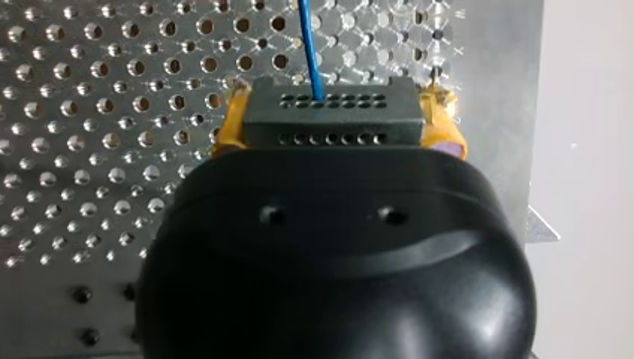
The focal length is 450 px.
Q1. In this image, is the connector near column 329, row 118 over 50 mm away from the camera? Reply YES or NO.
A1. YES

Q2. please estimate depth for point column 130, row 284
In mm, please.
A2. Roughly 284 mm

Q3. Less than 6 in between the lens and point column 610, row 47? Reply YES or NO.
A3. NO

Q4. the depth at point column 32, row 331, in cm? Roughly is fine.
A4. Roughly 29 cm

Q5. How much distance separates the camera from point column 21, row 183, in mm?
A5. Roughly 264 mm

